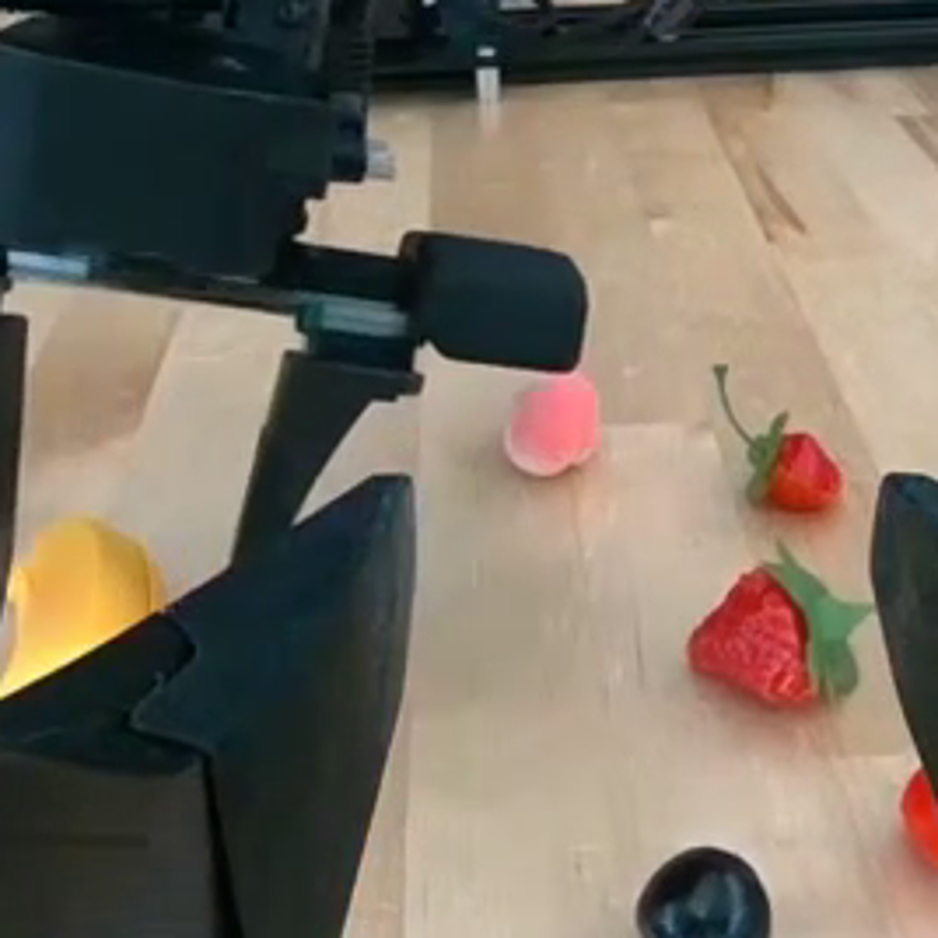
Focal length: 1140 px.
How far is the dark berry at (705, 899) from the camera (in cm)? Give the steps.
Physical size ≈ 2.5 cm
Edges: (638, 899), (768, 899)
Size in the image = 768 - 638 = 130 px
Distance from the camera = focal length × physical size / size in the image = 1140 × 2.5 / 130 = 21.9 cm
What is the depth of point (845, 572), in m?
0.313
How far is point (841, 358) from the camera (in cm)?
39.9
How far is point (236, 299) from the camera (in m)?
0.252
